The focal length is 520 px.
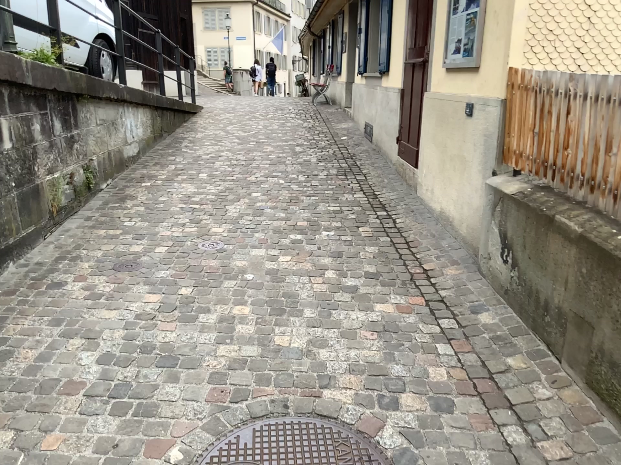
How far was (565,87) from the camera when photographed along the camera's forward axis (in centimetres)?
236

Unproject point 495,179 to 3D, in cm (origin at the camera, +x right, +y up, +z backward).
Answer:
(110, 31, -298)

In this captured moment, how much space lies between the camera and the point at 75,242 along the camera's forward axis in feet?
12.3

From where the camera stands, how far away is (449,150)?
3.92 metres

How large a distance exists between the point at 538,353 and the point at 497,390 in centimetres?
36

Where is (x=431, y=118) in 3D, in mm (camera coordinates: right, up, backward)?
(1078, 973, -4391)

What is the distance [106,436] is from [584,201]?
2.21 meters

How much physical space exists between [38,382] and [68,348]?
26cm

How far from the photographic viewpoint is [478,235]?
3314 mm

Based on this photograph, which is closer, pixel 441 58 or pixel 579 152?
pixel 579 152

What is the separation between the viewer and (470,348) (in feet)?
8.34

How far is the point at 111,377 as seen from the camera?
2248mm

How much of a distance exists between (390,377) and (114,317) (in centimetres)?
147

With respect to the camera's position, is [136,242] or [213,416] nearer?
[213,416]

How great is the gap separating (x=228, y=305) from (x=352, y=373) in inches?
35.0

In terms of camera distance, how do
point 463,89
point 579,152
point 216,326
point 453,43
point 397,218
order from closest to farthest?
point 579,152, point 216,326, point 463,89, point 453,43, point 397,218

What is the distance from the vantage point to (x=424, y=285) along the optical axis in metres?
3.21

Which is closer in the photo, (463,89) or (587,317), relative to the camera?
(587,317)

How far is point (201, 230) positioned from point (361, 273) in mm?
1398

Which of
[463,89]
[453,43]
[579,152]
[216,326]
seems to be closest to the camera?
[579,152]

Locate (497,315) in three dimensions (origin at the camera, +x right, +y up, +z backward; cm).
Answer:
(104, -45, -280)

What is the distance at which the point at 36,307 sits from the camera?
282 cm

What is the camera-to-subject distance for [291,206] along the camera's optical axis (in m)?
4.72
